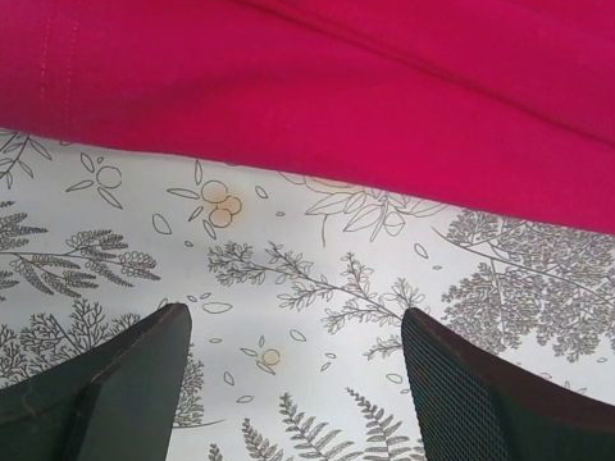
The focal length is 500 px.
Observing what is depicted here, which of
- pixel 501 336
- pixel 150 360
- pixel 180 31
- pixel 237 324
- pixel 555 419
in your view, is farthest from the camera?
pixel 501 336

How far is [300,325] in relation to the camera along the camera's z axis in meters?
0.205

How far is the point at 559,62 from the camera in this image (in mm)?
202

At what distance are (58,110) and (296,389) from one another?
0.140m

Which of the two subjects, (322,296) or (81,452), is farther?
(322,296)

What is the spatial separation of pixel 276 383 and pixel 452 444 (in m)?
0.120

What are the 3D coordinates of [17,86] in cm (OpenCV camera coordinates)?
(-8.3, -4.1, 14.2)

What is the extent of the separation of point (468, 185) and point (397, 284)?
5.0 centimetres

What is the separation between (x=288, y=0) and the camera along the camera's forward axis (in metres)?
0.174

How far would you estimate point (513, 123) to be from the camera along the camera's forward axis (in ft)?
0.670

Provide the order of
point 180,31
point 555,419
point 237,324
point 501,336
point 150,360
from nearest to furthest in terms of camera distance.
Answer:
point 555,419
point 150,360
point 180,31
point 237,324
point 501,336

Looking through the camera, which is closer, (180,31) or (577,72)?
(180,31)

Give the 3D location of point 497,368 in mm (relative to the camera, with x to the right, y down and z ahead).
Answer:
(36, 26, 95)

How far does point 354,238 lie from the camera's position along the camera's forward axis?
203 mm

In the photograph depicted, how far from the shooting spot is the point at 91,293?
181 millimetres

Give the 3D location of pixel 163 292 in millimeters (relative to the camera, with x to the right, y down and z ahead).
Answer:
(-55, 24, 188)

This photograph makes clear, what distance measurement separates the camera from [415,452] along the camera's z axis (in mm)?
236

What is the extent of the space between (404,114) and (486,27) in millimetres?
44

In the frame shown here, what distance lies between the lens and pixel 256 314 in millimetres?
199

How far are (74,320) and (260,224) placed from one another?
3.05 inches

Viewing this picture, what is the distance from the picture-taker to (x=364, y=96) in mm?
187

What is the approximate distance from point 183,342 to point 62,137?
3.02 inches
